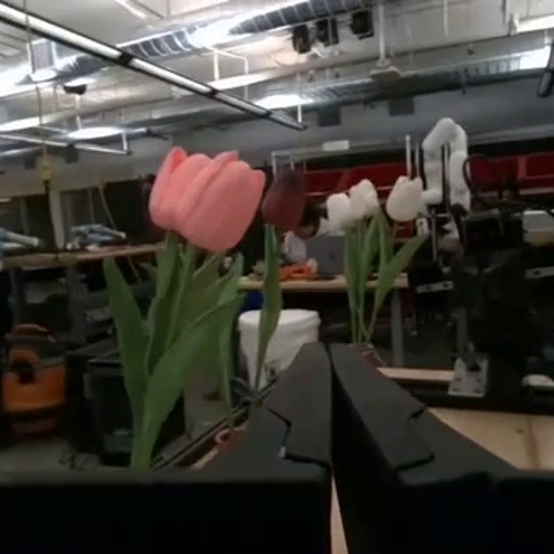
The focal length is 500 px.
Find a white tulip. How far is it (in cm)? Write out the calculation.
Location: (405, 194)
Opposite edges: (404, 177), (404, 221)
Apparent size = 221 − 177 = 44 px
Actual size ≈ 4.7 cm
Distance from the camera = focal length × actual size / apparent size = 500 × 4.7 / 44 = 53.4 cm
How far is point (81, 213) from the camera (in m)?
5.152
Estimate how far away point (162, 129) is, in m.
5.386
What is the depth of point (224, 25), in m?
4.179
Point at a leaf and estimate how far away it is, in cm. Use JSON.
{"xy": [179, 362], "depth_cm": 24.5}
